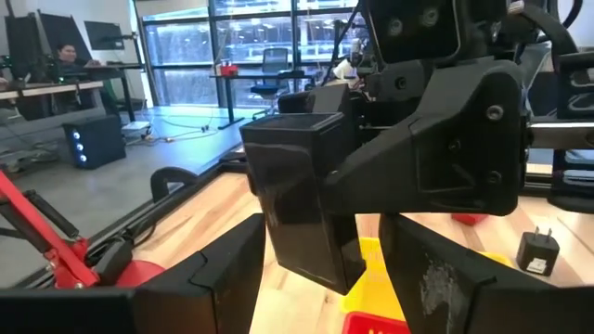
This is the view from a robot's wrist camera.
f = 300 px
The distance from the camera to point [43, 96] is 121.7 in.
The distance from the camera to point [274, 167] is 4.1 in.
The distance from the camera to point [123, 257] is 13.4 in.
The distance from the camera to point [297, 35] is 159.6 in.
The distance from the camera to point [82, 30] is 135.9 in.
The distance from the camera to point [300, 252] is 4.4 in.
